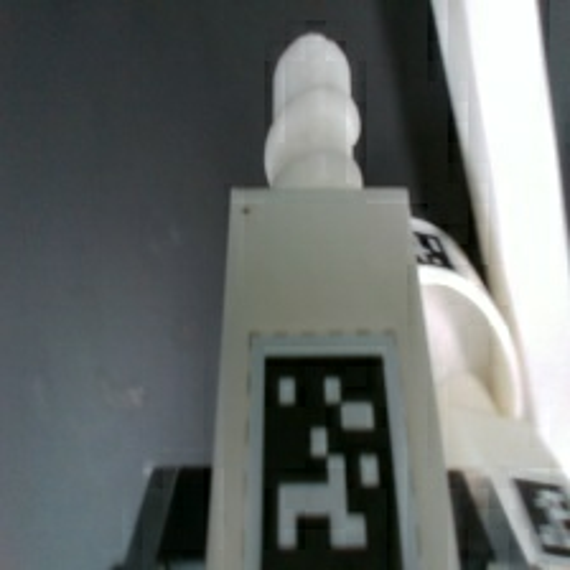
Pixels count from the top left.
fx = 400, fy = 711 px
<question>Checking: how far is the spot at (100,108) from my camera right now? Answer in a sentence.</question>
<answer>That's 16.0 centimeters.</answer>
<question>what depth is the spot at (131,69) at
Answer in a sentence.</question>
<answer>It's 15.6 centimeters away.</answer>
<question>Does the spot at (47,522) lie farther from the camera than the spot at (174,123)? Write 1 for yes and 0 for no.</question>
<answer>1</answer>
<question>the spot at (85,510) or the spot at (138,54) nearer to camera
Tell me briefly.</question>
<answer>Looks like the spot at (138,54).</answer>
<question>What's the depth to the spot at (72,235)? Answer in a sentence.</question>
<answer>It's about 17.3 centimeters away.</answer>
